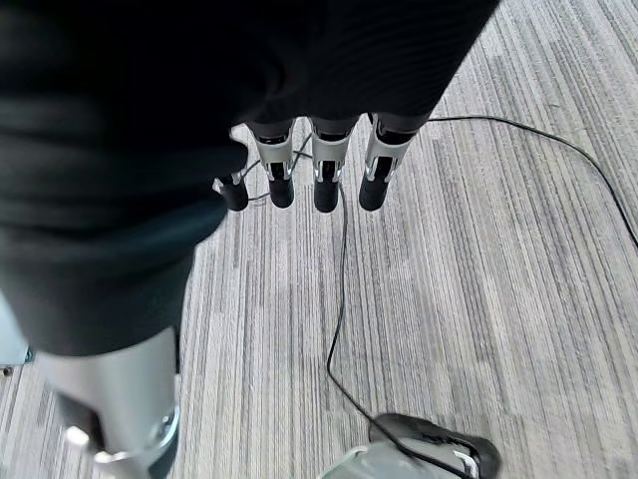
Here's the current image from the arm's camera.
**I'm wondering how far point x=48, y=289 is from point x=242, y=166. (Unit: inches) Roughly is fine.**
Roughly 2 in.

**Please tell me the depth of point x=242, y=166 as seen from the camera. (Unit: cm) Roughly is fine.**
Roughly 8 cm.

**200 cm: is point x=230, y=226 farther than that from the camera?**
Nope.

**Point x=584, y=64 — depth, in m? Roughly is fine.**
Roughly 0.60 m.

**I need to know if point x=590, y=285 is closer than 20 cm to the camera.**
Nope.

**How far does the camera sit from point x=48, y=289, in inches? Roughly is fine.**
Roughly 2 in.

